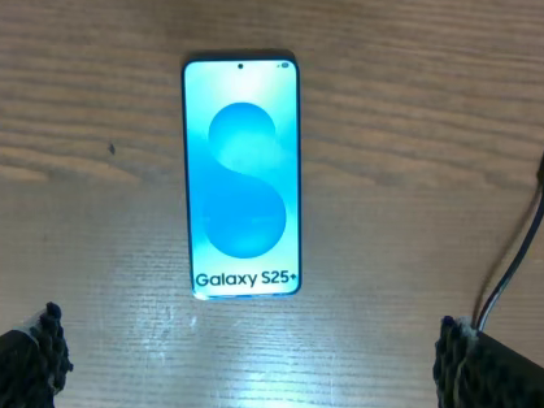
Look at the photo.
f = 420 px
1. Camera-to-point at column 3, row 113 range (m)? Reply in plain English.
The point at column 3, row 113 sits about 0.261 m away.
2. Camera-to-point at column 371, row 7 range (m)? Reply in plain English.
That's 0.276 m.
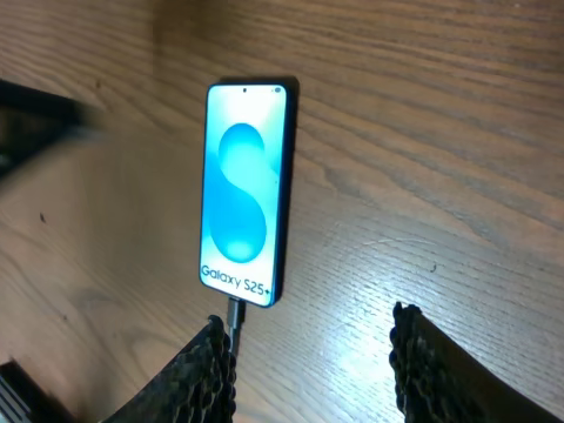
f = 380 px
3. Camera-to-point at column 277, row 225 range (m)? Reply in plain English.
The point at column 277, row 225 sits about 0.263 m away.
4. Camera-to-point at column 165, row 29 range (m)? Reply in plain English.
That's 0.314 m.
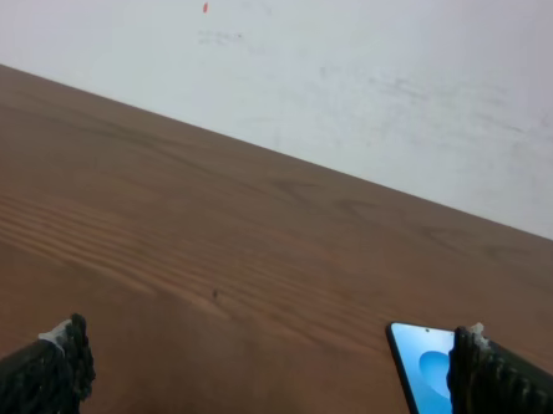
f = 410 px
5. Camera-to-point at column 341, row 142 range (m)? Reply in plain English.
The point at column 341, row 142 sits about 0.599 m away.
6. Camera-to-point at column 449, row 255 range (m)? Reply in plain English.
That's 0.493 m.
